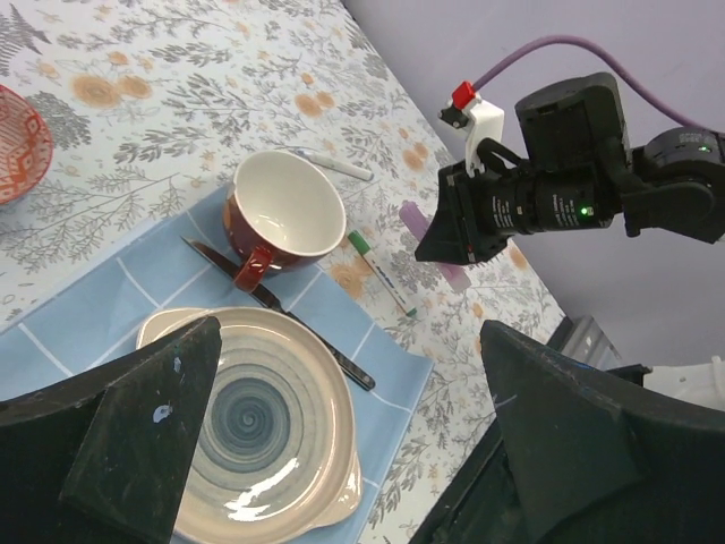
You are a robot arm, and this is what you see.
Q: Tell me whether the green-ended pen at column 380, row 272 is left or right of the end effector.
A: My answer: right.
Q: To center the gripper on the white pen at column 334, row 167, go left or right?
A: Looks like left.
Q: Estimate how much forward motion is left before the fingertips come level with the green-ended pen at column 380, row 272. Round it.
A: The green-ended pen at column 380, row 272: 26 centimetres.
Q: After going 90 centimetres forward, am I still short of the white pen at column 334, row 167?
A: No.
